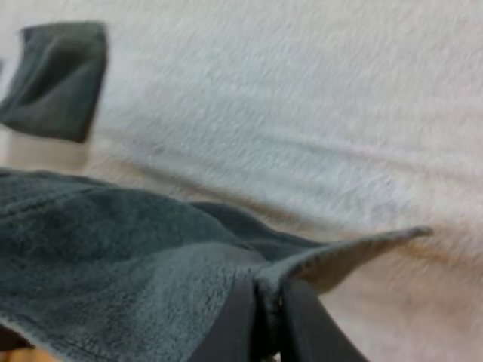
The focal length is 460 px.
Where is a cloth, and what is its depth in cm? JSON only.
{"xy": [50, 101], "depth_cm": 59.1}
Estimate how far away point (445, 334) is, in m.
0.380
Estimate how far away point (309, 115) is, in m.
0.459
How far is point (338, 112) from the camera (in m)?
0.445
